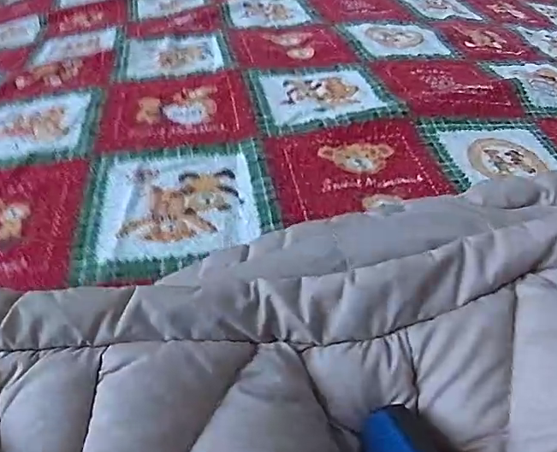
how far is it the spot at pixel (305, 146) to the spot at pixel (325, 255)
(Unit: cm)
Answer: 12
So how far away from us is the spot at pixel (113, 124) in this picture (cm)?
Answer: 27
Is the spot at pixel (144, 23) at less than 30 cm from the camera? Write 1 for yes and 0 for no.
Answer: 0
